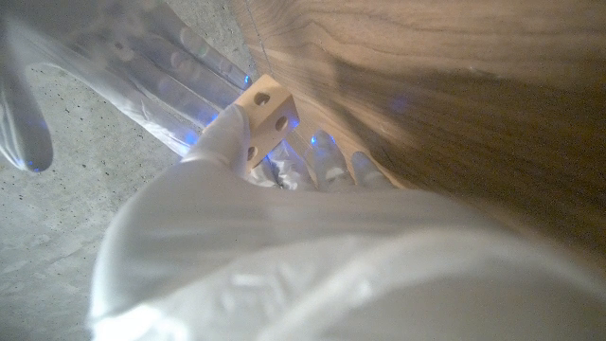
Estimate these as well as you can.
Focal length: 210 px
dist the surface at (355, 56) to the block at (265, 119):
3.5 inches
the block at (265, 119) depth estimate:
4.8 inches
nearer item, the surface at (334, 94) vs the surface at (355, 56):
The surface at (355, 56)
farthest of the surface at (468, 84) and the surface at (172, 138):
The surface at (172, 138)
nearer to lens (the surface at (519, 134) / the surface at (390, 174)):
The surface at (519, 134)
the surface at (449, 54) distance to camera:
3.7 inches
